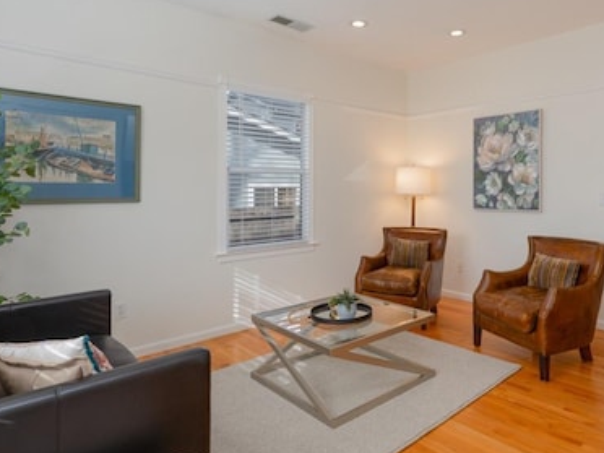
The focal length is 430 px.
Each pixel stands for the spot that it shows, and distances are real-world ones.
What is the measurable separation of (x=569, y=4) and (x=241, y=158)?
10.1 feet

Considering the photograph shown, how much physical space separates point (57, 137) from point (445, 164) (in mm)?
3658

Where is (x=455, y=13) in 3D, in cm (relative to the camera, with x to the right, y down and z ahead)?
(129, -179, 331)

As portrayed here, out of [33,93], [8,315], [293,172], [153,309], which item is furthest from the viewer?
[293,172]

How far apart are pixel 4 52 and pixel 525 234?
4408 mm

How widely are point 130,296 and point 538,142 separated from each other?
379cm

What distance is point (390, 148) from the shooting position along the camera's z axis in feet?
16.6

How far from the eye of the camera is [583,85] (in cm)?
347

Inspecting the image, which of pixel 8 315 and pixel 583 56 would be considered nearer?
pixel 8 315

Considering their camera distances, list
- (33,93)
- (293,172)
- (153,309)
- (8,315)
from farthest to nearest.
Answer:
(293,172), (153,309), (33,93), (8,315)

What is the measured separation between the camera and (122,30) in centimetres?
339

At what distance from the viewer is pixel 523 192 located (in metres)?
4.00

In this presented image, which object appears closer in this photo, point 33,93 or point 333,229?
point 33,93

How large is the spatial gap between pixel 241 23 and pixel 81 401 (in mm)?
3297

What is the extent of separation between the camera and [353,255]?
481 centimetres

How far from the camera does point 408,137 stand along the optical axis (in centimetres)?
522

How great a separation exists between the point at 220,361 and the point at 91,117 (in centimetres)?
200

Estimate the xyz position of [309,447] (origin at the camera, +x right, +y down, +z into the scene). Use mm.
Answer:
(65, 1088, 2309)

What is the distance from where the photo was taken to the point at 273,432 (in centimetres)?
247

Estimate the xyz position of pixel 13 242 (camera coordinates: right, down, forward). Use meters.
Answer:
(-1.79, 0.08, 3.18)

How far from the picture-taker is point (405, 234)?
4410 millimetres

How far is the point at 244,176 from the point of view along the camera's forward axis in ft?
13.4

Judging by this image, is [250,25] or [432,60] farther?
[432,60]
